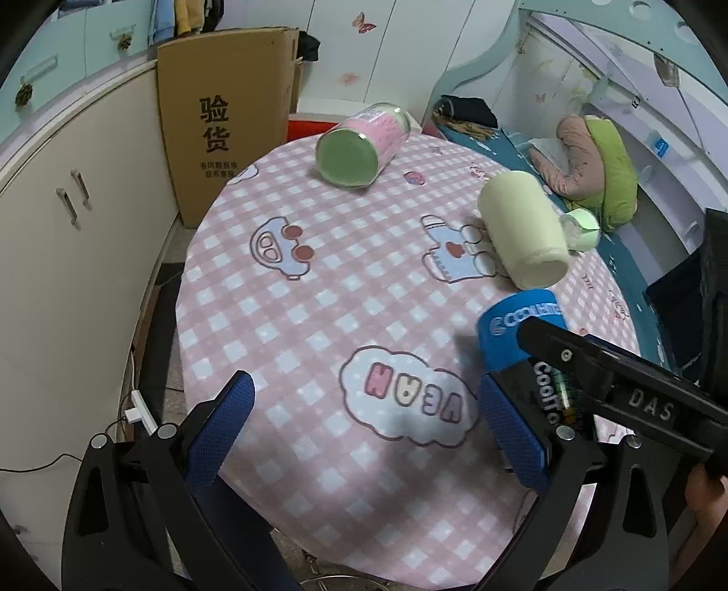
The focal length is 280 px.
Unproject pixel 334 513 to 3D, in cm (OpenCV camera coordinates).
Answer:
(-1.6, 11.9, 11.9)

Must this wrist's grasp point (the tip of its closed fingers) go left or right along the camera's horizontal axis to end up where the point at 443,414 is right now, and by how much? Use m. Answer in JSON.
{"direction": "right", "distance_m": 0.052}

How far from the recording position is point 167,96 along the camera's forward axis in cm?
57.6

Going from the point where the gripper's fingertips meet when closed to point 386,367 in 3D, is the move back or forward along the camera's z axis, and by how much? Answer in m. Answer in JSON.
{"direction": "forward", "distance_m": 0.047}

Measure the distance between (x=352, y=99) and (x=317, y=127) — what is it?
0.45 metres

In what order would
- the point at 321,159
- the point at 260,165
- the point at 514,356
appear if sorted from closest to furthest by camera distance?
the point at 514,356 < the point at 321,159 < the point at 260,165

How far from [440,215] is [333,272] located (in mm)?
146

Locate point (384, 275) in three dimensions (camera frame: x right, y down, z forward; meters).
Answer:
(0.016, -0.016, 0.221)

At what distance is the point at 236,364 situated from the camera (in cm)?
15.6

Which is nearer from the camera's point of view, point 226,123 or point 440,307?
point 440,307

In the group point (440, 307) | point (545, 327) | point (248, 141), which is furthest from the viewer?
point (248, 141)

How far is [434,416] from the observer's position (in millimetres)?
165

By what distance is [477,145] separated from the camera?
1216mm

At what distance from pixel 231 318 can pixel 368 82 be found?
1.62m

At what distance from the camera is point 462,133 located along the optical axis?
126.6 centimetres

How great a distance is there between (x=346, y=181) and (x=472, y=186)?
7.46 inches

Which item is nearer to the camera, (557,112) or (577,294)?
(577,294)

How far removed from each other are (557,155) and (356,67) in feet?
3.99

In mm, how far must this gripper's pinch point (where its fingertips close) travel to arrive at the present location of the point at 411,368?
61

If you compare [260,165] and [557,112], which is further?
[557,112]

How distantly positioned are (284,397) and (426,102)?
1.78 meters

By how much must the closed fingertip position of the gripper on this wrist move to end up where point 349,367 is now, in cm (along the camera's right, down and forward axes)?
(-0.9, 1.0, 4.2)

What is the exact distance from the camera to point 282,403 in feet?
0.49

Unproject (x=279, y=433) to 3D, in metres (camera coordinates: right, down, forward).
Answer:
(-0.048, 0.077, 0.140)

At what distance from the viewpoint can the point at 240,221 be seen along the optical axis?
0.731ft

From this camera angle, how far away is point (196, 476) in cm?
5.8

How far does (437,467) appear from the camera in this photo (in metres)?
0.14
